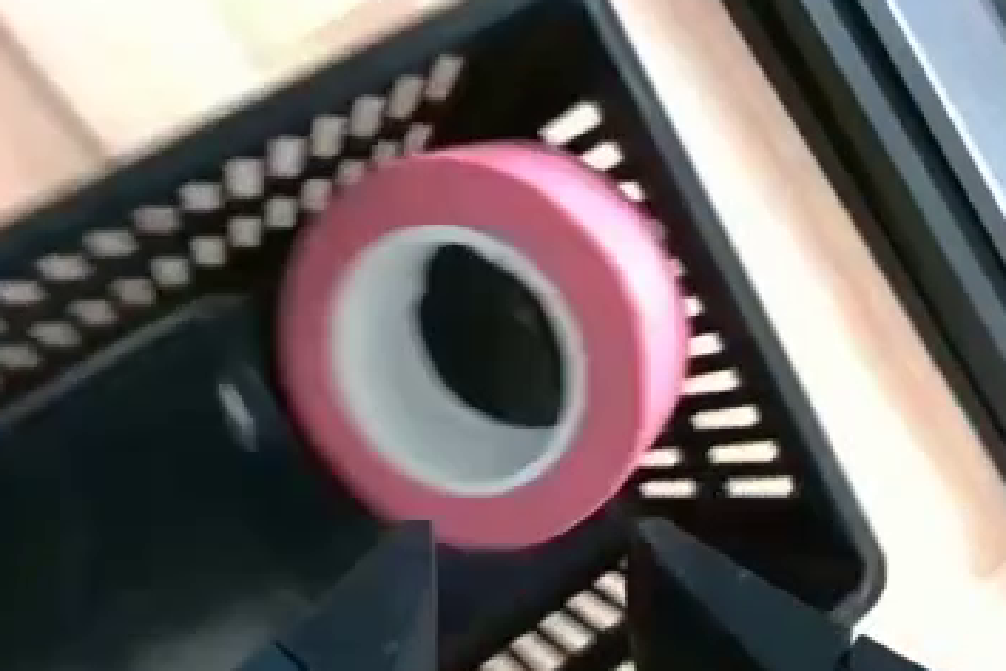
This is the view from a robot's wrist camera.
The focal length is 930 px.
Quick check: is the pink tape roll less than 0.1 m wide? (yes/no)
Yes

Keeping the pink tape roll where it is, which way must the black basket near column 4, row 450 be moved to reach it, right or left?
right

